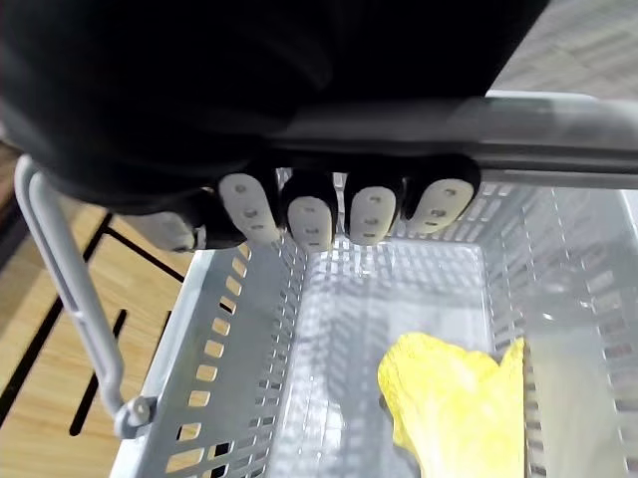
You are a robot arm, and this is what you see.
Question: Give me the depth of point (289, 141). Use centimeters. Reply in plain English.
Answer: The camera is 6.9 centimeters from point (289, 141).

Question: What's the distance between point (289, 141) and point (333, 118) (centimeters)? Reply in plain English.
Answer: About 1.1 centimeters.

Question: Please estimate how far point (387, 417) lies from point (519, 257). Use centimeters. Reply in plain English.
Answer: The distance is about 18.1 centimeters.

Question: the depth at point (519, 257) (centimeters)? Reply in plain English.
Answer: Roughly 24.9 centimeters from the viewpoint.

